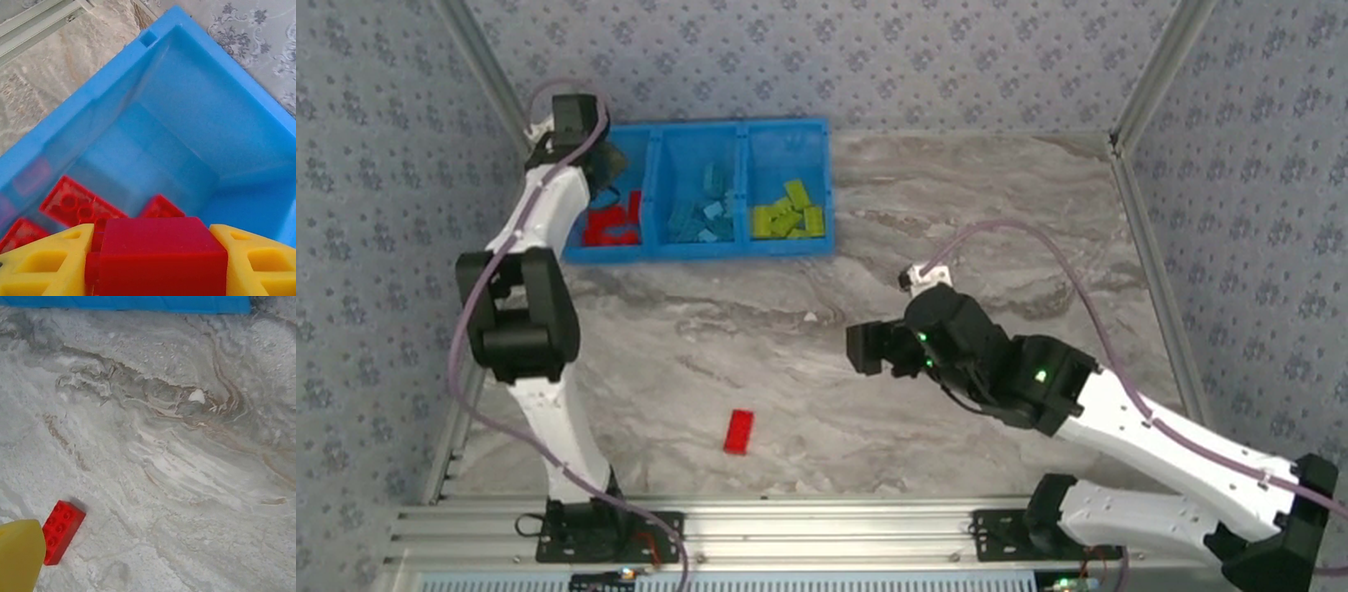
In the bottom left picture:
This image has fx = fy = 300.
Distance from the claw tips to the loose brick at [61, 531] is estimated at 286 mm.
